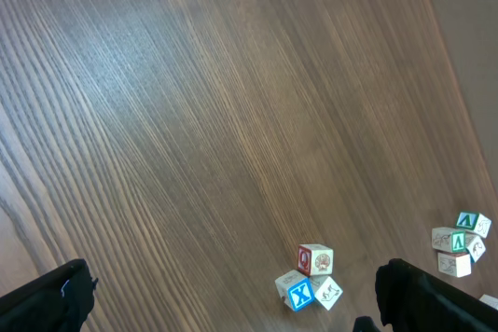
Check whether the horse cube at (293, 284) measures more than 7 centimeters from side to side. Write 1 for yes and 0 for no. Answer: 0
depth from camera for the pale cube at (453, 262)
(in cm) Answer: 43.9
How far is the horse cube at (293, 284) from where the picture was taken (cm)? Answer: 34.2
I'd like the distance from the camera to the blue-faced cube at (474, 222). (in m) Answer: 0.453
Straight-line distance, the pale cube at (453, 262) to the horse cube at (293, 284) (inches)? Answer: 10.7
